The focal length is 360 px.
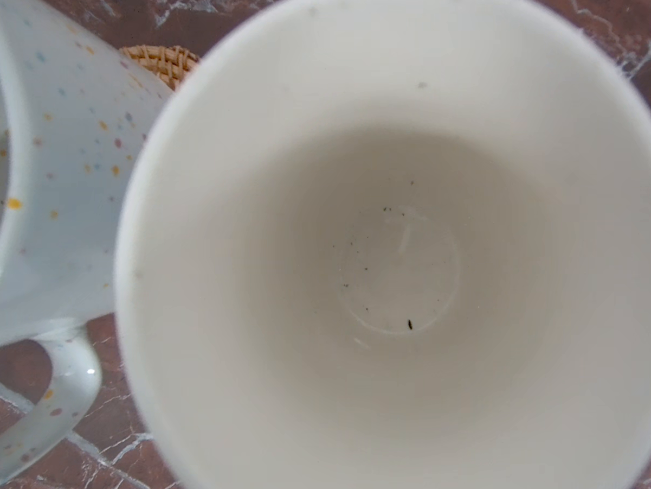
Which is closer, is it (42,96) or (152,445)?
(42,96)

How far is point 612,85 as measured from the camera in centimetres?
4.8

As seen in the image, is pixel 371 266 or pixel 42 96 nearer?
pixel 42 96

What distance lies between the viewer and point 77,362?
0.14 metres

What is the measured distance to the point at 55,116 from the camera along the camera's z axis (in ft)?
0.27

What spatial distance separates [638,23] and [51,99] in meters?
0.20

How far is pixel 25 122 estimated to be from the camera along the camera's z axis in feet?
0.26

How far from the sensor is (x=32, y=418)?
0.427ft

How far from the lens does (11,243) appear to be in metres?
0.08

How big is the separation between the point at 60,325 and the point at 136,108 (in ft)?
0.20

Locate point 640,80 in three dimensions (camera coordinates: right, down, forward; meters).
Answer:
(0.133, -0.065, 0.140)

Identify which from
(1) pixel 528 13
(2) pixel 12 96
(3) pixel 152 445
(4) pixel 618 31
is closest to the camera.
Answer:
(1) pixel 528 13

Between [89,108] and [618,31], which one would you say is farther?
[618,31]

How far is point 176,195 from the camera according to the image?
64 mm

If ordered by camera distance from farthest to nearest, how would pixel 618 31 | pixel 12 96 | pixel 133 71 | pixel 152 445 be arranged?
pixel 152 445
pixel 618 31
pixel 133 71
pixel 12 96

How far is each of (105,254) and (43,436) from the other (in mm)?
68

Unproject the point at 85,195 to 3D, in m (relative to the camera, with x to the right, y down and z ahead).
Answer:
(-0.052, -0.010, 0.090)

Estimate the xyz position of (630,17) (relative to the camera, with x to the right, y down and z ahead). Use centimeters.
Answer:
(12.8, -8.9, 14.0)

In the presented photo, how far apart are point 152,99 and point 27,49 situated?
0.04 meters

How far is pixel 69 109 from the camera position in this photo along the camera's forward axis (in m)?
0.09

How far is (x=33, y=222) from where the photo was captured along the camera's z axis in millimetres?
81

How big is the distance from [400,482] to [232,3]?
0.19 meters

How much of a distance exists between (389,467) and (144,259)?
58 millimetres
